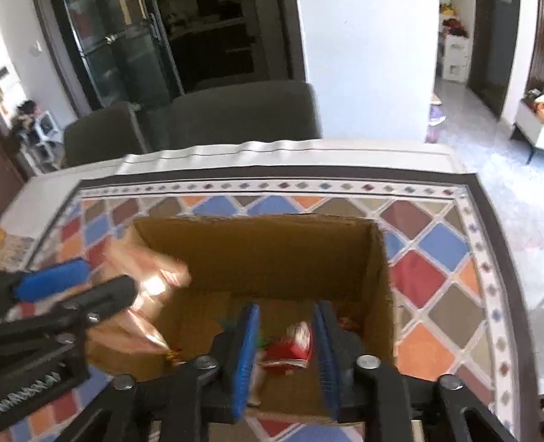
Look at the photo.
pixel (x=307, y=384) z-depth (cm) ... 25.5
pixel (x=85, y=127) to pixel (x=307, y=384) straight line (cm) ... 97.5
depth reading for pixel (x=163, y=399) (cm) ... 6.4
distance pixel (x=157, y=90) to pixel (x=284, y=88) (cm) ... 124.1
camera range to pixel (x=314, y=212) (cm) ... 42.6
